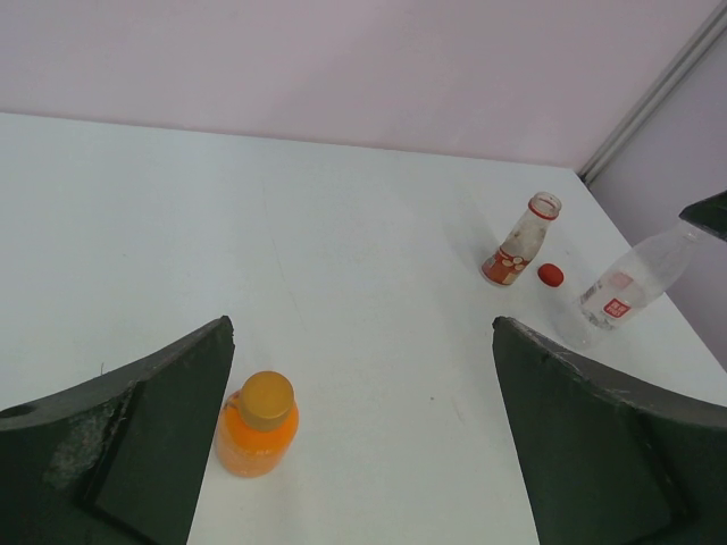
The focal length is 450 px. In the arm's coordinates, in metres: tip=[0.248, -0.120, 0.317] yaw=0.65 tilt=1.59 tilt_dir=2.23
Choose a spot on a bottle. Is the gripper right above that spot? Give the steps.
Bottle: pixel (258, 437)
Spot straight below the gripper: (261, 523)
Offset right in the picture ≈ -0.018 m
Offset up in the picture ≈ 0.041 m
Picture right, in the arm's axes = (cos(yaw), sin(yaw)) = (cos(0.65), sin(0.65)) = (0.796, 0.605)
Picture up, in the arm's axes = (-sin(yaw), cos(yaw)) = (-0.605, 0.796)
Move = offset right · picture right + offset up · picture up = -0.018 · (0.796, 0.605) + 0.041 · (-0.605, 0.796) = (-0.039, 0.022) m
New position = tip + move = (0.248, -0.120) + (-0.039, 0.022) = (0.209, -0.098) m
Length of the move = √((-0.039)² + 0.022²) = 0.045 m
Lined up (within 0.02 m)? 0.045 ≥ 0.02, so no
